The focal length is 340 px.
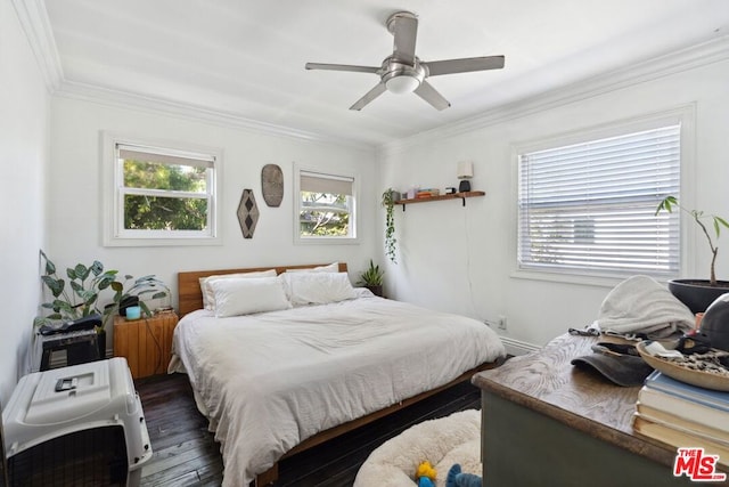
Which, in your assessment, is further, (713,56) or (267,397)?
(713,56)

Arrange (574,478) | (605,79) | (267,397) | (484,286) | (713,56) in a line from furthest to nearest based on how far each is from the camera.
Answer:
(484,286), (605,79), (713,56), (267,397), (574,478)

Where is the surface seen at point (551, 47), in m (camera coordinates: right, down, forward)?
(1.31, -1.37, 2.37)

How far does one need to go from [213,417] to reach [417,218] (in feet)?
10.6

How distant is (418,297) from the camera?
445cm

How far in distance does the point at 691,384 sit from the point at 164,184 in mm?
4023

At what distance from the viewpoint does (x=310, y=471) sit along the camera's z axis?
1873mm

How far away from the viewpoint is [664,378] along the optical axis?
64 centimetres

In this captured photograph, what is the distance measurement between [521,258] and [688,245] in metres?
1.25

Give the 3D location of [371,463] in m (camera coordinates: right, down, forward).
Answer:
(0.04, 1.04, 1.61)

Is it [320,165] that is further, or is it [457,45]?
[320,165]

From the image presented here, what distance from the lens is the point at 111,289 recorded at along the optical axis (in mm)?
3148

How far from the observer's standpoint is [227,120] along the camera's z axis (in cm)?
375

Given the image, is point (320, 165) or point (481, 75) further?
point (320, 165)

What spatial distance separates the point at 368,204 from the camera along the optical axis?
197 inches

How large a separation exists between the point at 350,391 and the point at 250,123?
3.20m

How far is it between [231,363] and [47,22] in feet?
7.84

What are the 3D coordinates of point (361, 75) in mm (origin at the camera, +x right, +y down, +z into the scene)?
(-23, -1377, 2791)

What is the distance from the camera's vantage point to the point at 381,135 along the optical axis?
4461mm

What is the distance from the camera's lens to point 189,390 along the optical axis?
2787mm

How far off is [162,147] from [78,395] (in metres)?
2.57

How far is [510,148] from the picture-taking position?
137 inches

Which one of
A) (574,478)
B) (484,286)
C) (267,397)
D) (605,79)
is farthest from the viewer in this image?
(484,286)
